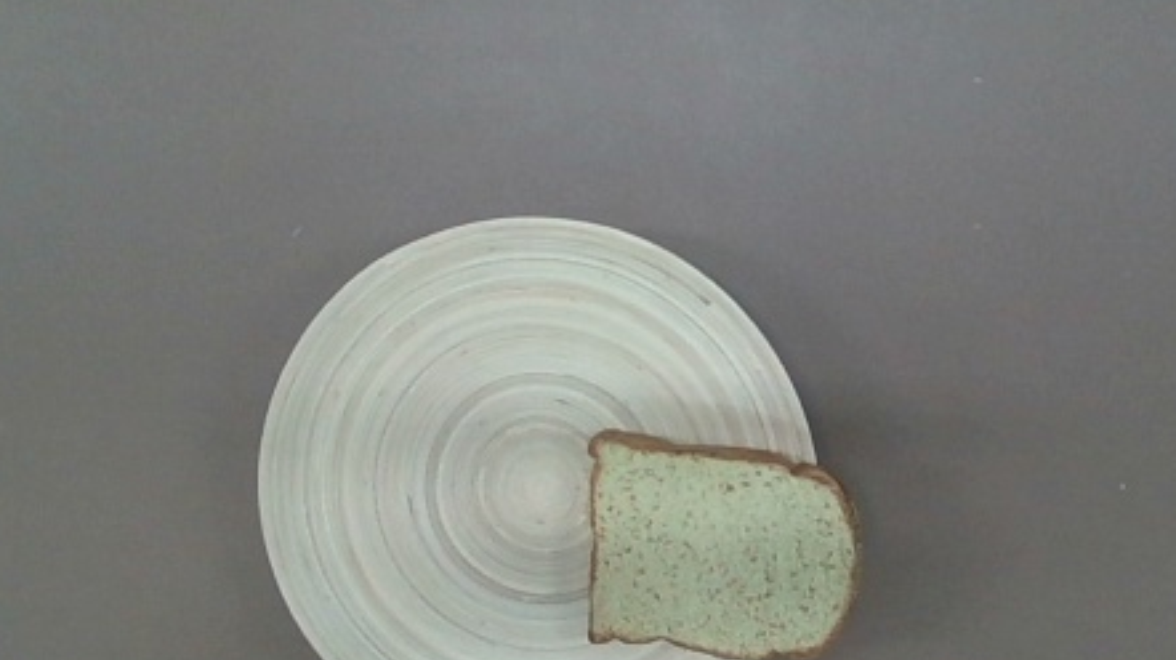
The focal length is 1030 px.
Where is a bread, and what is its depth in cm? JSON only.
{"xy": [727, 546], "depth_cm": 53.0}
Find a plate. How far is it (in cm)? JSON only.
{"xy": [445, 395], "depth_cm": 56.1}
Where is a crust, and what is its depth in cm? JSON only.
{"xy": [610, 435], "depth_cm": 55.2}
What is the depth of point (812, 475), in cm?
51.2
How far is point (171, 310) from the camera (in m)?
0.577
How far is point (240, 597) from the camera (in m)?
0.605
